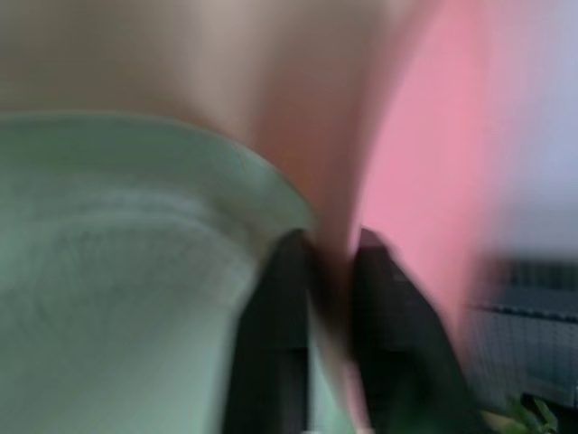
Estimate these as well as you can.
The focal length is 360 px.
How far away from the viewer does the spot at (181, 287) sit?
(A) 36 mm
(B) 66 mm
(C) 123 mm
(C)
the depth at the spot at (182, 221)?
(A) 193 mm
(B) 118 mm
(B)
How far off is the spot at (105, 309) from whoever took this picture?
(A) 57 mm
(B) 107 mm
(B)
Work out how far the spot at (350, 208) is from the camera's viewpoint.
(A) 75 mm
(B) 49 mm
(A)
